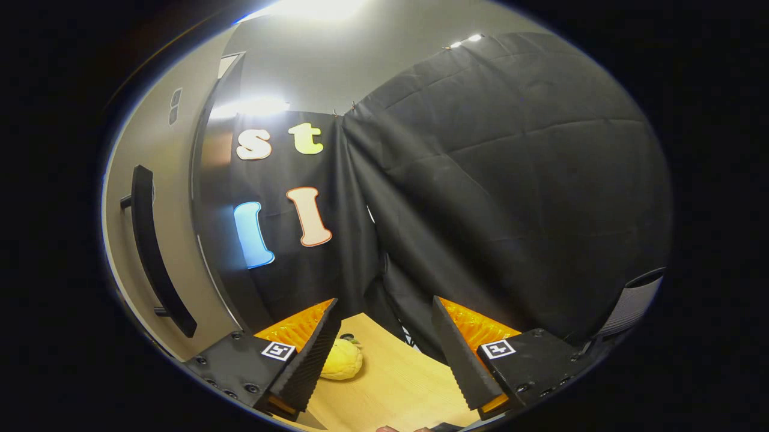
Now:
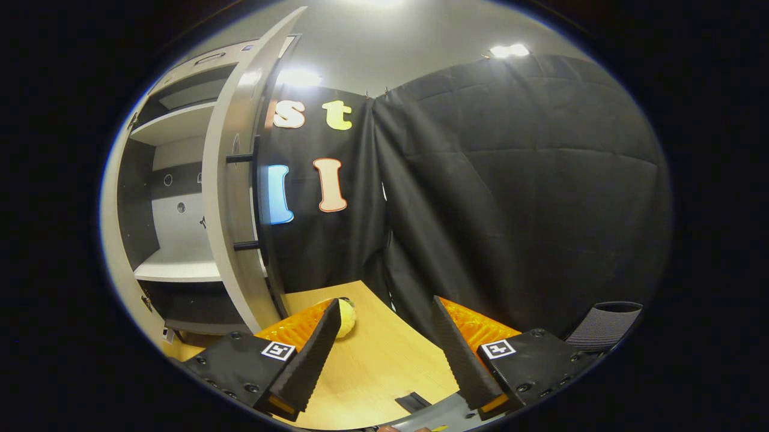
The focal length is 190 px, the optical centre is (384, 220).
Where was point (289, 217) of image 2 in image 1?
[270, 258]
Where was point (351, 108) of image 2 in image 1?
[320, 129]
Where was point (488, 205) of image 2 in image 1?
[487, 207]
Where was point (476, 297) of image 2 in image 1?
[497, 311]
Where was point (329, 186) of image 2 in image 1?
[308, 218]
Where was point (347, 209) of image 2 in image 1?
[333, 240]
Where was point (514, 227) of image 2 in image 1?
[523, 227]
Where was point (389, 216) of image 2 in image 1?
[381, 239]
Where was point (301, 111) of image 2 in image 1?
[267, 140]
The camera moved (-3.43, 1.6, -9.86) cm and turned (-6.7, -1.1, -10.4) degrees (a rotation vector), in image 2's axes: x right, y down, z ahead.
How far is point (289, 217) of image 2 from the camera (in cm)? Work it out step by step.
Match in image 1: (270, 258)
Lens distortion: too large to triangulate
Estimated depth ≈ 76.1 cm
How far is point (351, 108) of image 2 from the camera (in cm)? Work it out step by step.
Match in image 1: (320, 129)
Lens distortion: too large to triangulate
Estimated depth ≈ 100.0 cm
